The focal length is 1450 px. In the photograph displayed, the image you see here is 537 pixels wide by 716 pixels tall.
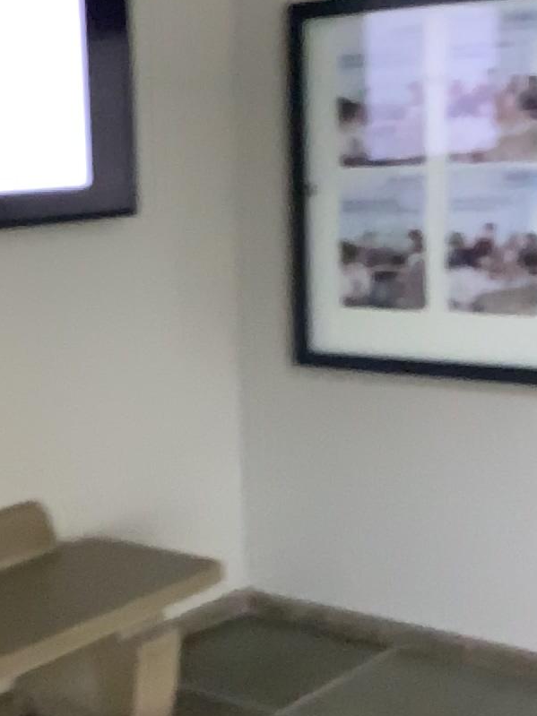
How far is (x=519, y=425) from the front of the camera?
4.28 meters

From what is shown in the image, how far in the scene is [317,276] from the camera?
14.8 ft

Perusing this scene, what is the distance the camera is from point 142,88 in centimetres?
435

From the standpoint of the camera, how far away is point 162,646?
3.82m

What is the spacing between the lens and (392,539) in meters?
4.59

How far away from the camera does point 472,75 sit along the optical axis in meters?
4.20

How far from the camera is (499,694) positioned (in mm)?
4167

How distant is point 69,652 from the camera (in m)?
3.71
